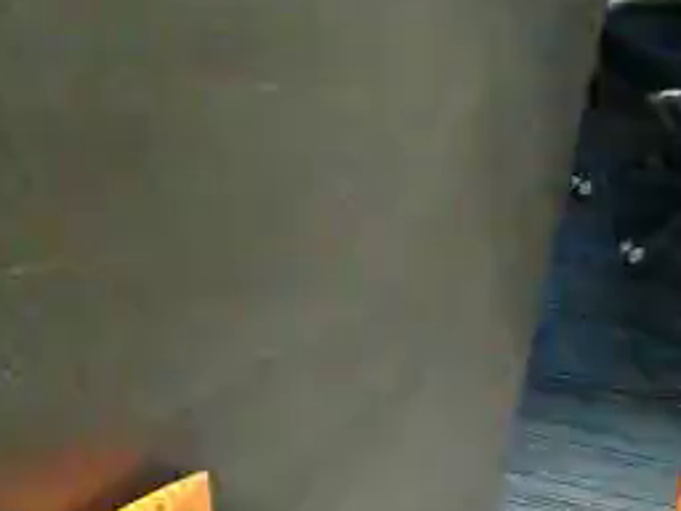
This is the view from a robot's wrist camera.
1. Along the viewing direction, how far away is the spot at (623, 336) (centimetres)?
142 centimeters
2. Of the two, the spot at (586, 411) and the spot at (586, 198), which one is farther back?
The spot at (586, 198)
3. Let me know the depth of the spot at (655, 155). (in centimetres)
218 centimeters
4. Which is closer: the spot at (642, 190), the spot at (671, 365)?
The spot at (671, 365)
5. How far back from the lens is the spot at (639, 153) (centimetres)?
221 centimeters
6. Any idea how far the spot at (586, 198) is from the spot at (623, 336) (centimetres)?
66 centimeters
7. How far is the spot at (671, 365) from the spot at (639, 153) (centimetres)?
111 centimeters
